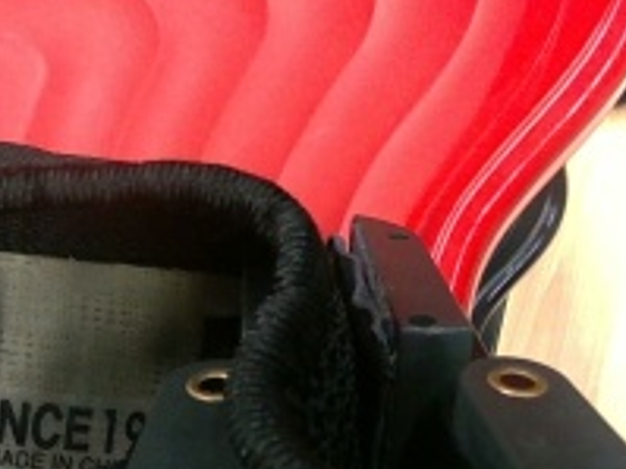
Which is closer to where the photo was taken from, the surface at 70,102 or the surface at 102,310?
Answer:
The surface at 102,310
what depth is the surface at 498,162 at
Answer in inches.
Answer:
Approx. 6 inches
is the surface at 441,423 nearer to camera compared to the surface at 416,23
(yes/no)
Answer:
Yes
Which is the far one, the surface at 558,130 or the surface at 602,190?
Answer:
The surface at 602,190
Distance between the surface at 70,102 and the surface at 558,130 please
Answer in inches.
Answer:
Approx. 4 inches
